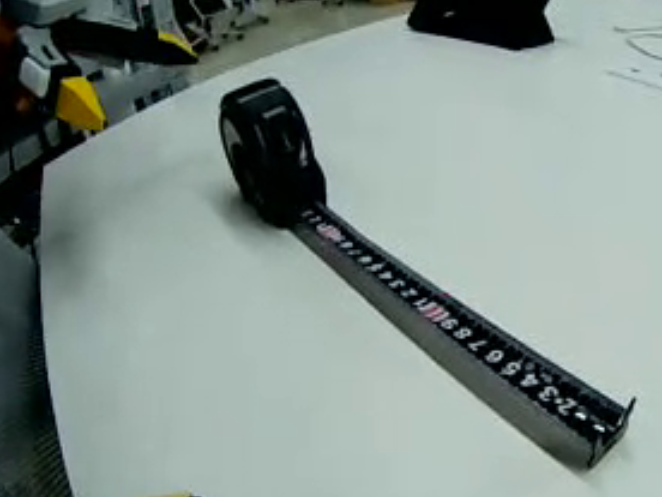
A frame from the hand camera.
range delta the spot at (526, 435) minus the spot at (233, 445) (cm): -3
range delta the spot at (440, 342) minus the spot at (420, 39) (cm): -45
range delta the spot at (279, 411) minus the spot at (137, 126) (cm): -40
